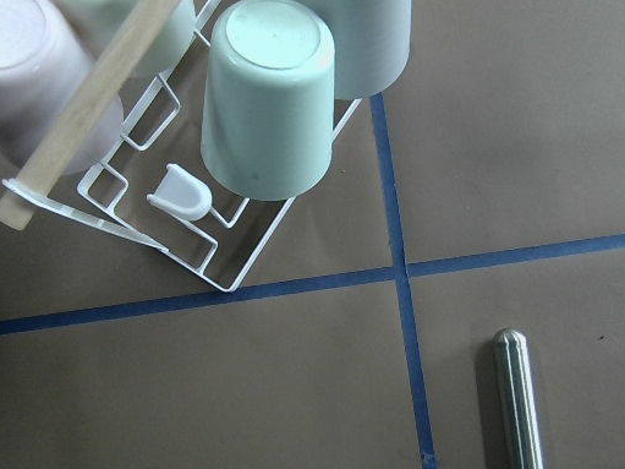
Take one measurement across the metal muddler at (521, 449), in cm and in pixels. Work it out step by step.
Real size: about 2.1 cm
Edges: (509, 452), (540, 447)
Size in the image = sqrt((540 - 509)^2 + (452 - 447)^2) = 31 px
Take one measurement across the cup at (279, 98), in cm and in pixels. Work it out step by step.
Real size: about 6.2 cm
Edges: (206, 95), (333, 101)
Size in the image = sqrt((333 - 206)^2 + (101 - 95)^2) = 127 px
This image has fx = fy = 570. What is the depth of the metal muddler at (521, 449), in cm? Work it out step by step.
Distance from the camera = focal length * real size / size in the image = 570 * 2.1 / 31 = 38.6 cm
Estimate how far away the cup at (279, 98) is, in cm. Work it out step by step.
Distance from the camera = focal length * real size / size in the image = 570 * 6.2 / 127 = 27.8 cm
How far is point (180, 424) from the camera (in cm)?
40.0
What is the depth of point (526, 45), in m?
0.417
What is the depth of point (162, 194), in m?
0.254
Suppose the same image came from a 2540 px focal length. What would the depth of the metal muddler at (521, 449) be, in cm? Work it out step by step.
Distance from the camera = focal length * real size / size in the image = 2540 * 2.1 / 31 = 172.1 cm
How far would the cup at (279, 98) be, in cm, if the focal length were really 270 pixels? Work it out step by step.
Distance from the camera = focal length * real size / size in the image = 270 * 6.2 / 127 = 13.2 cm
